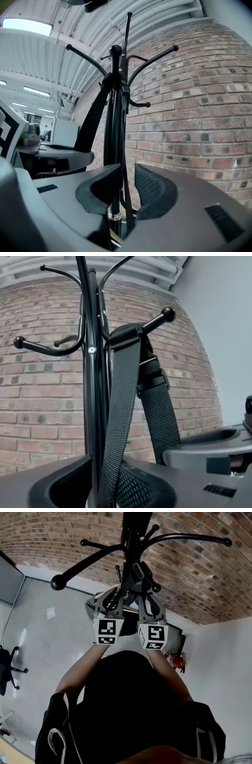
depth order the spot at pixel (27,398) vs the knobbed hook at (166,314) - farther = the spot at pixel (27,398)
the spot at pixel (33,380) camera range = 37.6 centimetres
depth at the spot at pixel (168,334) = 78.6 centimetres
